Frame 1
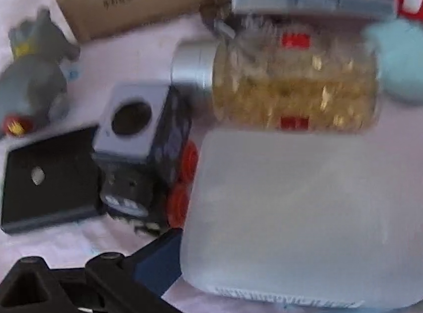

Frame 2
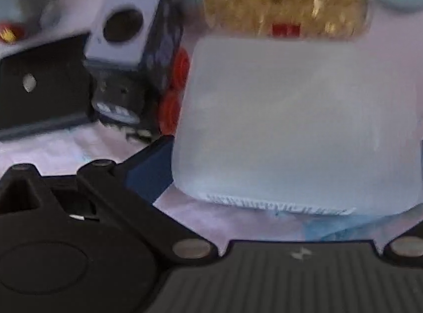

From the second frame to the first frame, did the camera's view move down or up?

Up.

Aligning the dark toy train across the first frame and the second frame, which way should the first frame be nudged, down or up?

Up.

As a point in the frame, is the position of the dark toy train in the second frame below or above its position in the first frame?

Above.

